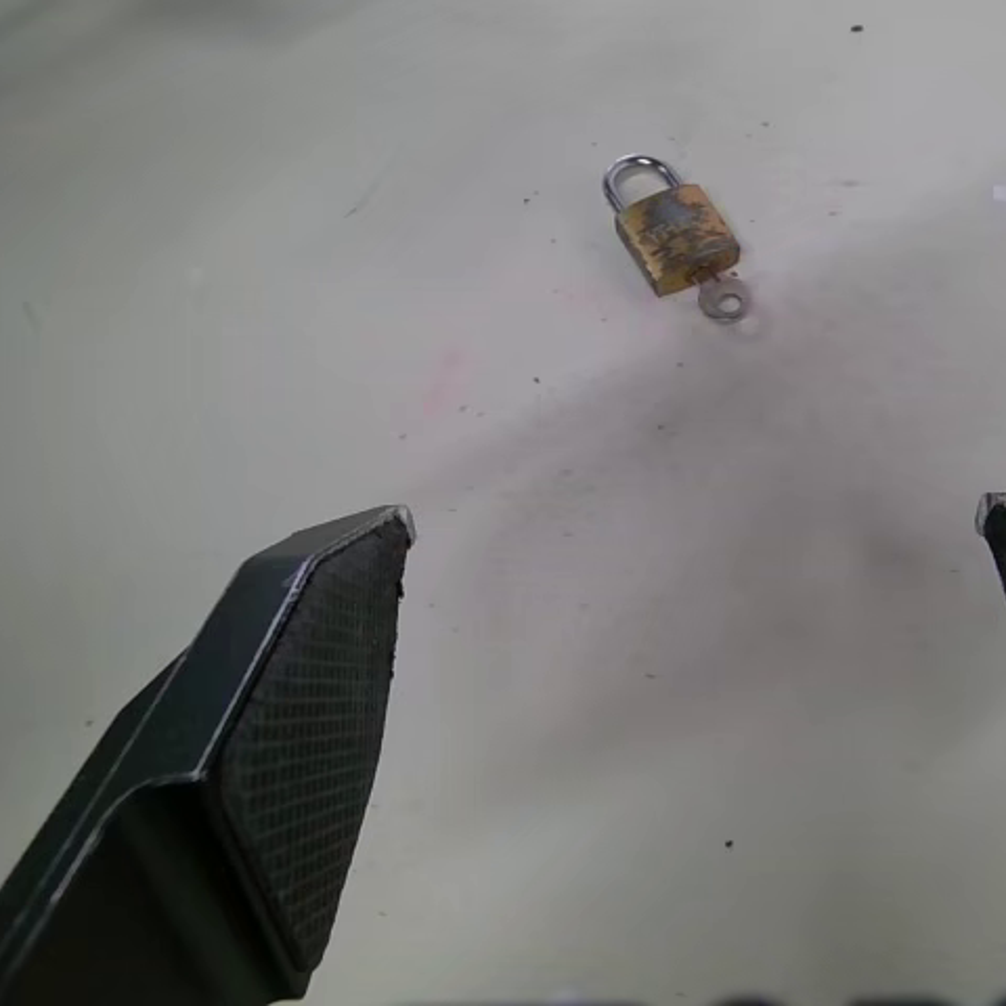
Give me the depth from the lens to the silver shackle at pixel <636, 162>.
22.6 cm
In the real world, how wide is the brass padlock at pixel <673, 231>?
2.4 cm
